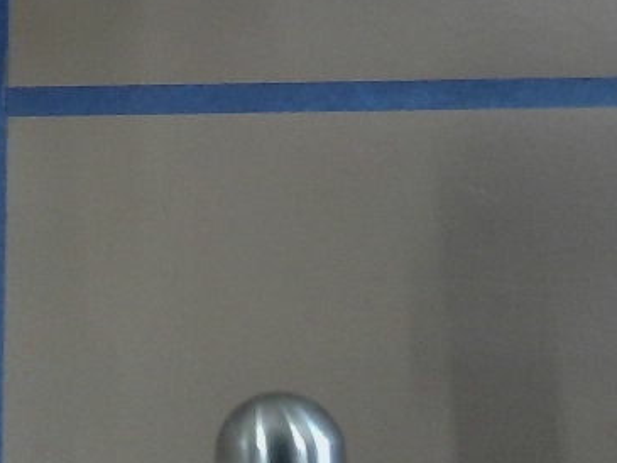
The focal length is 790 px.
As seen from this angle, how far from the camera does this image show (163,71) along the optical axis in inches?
9.69

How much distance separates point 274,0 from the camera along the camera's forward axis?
0.821 ft

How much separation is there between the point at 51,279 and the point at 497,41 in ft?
0.520

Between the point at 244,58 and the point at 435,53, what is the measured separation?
0.060m

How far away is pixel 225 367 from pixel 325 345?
31mm

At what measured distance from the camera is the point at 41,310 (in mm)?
237

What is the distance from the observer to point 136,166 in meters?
0.243

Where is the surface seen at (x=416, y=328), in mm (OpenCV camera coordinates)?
(32, 29, 244)

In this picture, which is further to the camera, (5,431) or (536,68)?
(536,68)

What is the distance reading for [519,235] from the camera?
0.249 meters

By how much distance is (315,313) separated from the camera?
24.2 cm

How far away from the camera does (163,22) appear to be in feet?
0.811

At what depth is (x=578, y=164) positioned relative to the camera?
252 mm

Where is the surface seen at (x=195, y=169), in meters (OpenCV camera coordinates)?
(-0.035, -0.019, 0.244)

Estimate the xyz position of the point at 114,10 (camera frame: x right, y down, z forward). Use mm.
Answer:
(-62, -71, 247)

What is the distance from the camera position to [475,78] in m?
0.252

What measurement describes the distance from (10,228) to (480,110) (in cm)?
15.2

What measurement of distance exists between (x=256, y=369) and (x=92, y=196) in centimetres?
7.4

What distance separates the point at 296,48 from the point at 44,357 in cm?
12.5
